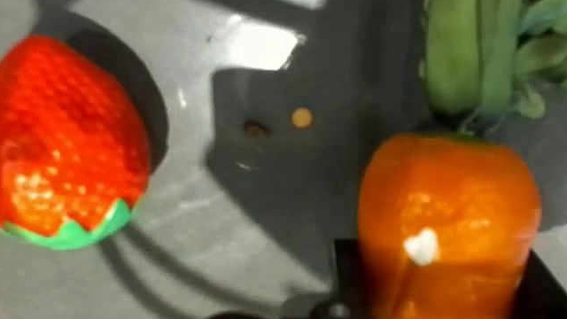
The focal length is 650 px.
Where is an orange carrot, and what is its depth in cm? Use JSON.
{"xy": [448, 199], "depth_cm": 13.5}
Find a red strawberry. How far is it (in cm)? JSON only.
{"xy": [50, 136], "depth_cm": 14.3}
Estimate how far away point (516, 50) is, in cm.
15.1
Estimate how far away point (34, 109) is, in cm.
14.4
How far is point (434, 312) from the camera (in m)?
0.14
